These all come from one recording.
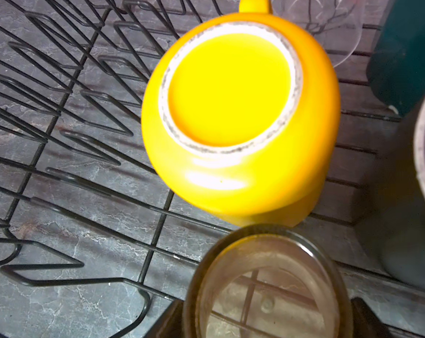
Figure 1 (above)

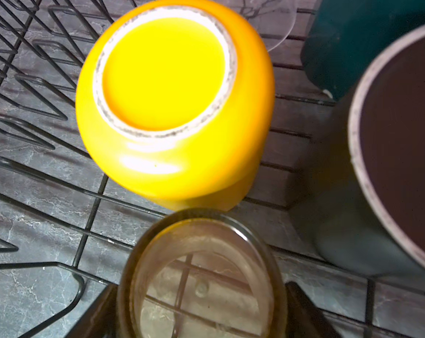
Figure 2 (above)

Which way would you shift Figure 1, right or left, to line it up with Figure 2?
left

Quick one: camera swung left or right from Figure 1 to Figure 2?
right

